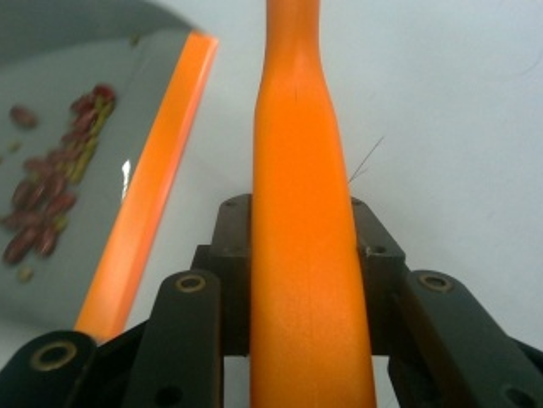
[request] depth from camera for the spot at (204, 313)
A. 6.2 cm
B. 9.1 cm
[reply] A
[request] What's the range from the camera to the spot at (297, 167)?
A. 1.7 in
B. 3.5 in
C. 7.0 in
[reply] B
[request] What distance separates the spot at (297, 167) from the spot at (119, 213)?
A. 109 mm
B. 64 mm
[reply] A
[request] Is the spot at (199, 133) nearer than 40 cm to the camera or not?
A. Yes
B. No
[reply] A
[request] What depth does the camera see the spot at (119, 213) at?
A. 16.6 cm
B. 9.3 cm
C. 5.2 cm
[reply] A
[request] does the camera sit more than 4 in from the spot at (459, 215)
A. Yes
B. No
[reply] A
